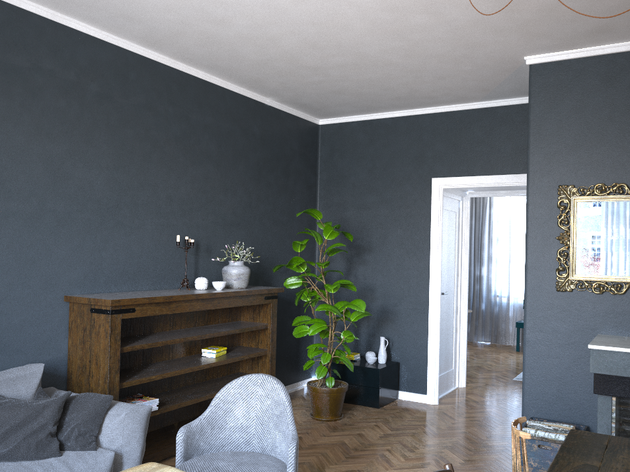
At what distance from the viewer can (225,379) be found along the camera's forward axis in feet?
16.7

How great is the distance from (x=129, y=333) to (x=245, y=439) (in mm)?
1532

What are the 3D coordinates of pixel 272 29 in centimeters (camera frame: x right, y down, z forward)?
(-29, -140, 399)

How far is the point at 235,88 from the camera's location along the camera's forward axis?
5381mm

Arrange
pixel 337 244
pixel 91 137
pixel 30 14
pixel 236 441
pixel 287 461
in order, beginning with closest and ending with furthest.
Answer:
pixel 287 461, pixel 236 441, pixel 30 14, pixel 91 137, pixel 337 244

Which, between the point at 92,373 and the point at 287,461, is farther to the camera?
the point at 92,373

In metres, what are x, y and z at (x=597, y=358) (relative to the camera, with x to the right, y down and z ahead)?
(1.72, 0.75, 3.56)

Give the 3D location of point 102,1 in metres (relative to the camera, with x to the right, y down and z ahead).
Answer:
(-1.30, -1.44, 3.62)

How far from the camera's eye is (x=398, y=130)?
20.3 feet

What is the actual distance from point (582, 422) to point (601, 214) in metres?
1.48

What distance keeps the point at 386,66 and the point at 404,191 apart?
5.61 ft

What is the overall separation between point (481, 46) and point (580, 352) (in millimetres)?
2296

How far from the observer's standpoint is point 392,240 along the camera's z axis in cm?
617

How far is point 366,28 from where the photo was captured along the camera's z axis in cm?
392

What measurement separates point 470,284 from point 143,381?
7.49 m

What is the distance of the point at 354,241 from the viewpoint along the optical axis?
640cm

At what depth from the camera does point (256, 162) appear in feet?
18.6

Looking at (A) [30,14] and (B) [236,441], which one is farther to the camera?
(A) [30,14]

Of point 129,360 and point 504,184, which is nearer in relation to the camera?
point 129,360

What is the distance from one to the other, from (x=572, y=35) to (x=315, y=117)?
3.10m

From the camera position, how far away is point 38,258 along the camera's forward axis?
12.2 feet

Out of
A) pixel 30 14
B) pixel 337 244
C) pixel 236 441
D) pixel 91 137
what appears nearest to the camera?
pixel 236 441

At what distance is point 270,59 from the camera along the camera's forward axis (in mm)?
4608
